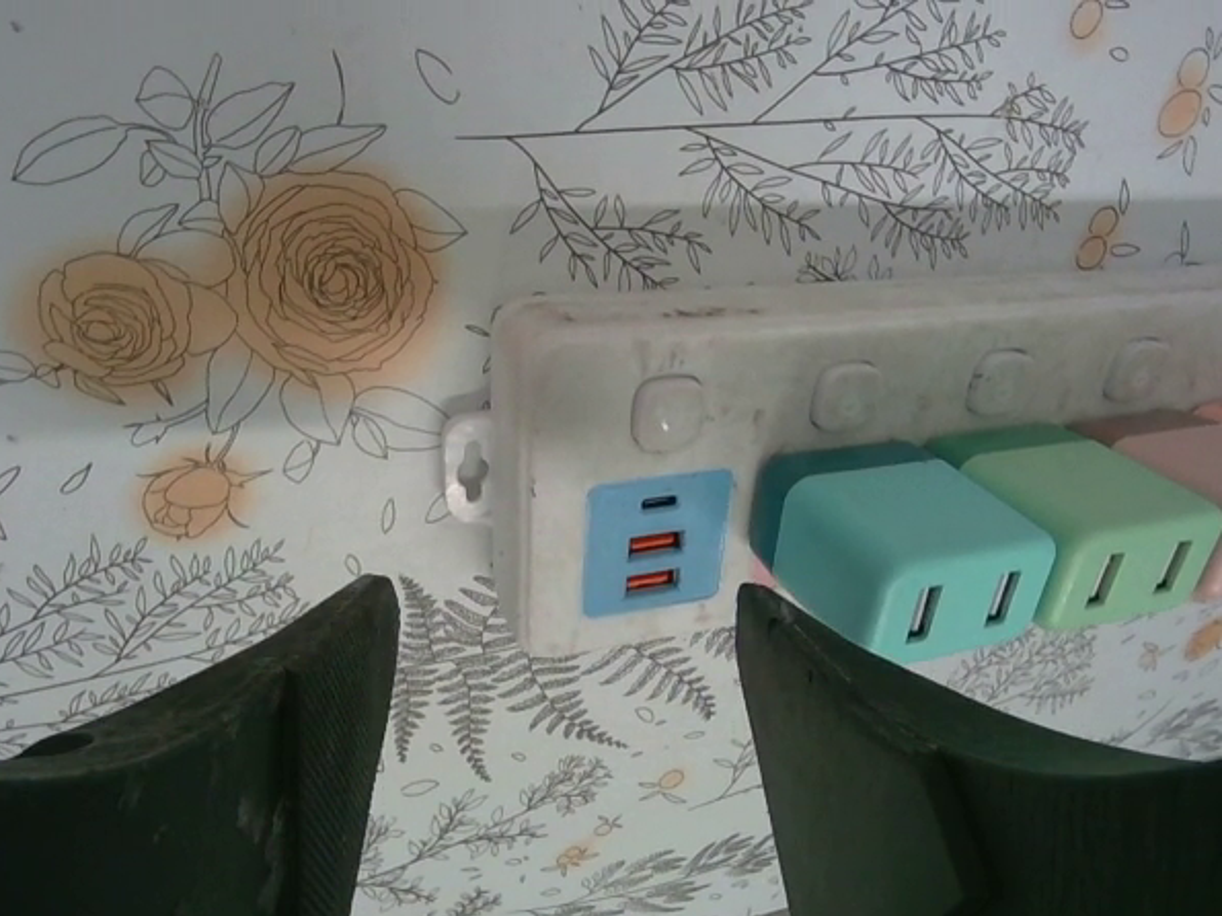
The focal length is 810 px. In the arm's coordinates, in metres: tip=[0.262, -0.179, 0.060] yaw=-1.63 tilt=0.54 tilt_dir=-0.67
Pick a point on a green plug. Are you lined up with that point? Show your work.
Green plug: at (1099, 524)
Where the gripper would land: (531, 542)
Offset right in the image ≈ 0.104 m
Offset up in the image ≈ 0.008 m
Image right, in the arm's axes = (cos(yaw), sin(yaw)) = (cos(-1.63), sin(-1.63)) = (-0.059, -0.998)
Image up, in the arm's axes = (-sin(yaw), cos(yaw)) = (0.998, -0.059)
Move = offset right × image right + offset up × image up = 0.104 × (-0.059, -0.998) + 0.008 × (0.998, -0.059) = (0.002, -0.104) m
New position = tip + move = (0.262, -0.179) + (0.002, -0.104) = (0.264, -0.283) m
Length of the move = √(0.002² + (-0.104)²) = 0.104 m
Lined up (within 0.02 m)? 0.104 ≥ 0.02, so no
